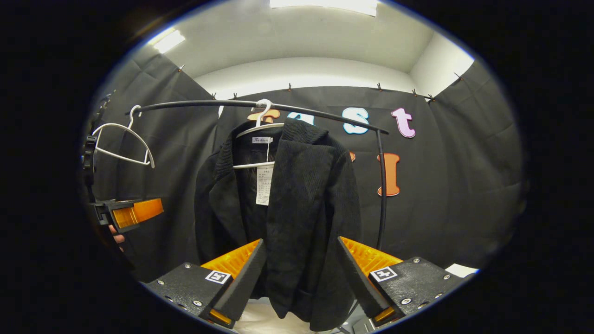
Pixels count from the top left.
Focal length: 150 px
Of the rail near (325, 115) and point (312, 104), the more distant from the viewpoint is point (312, 104).
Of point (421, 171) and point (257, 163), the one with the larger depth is point (421, 171).
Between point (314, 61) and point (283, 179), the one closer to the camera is point (283, 179).
